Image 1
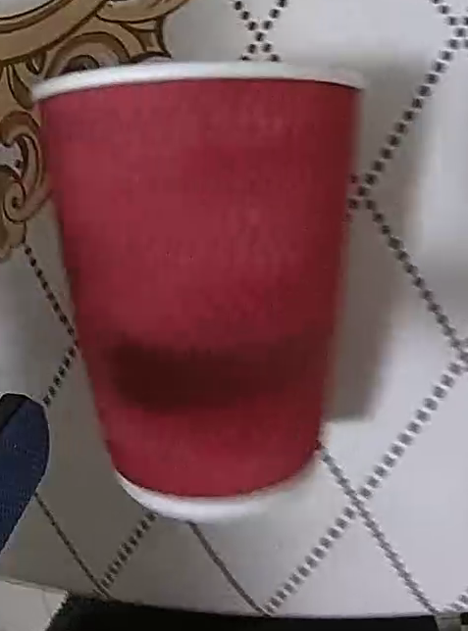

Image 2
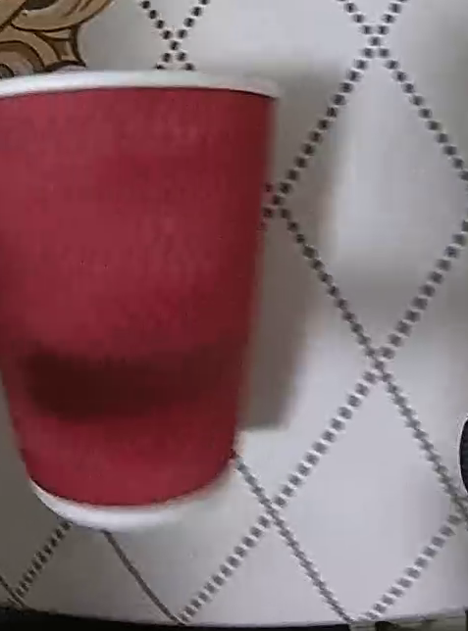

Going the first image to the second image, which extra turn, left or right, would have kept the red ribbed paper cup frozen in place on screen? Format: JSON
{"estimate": "left"}

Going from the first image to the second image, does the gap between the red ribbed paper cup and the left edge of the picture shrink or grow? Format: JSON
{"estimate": "shrink"}

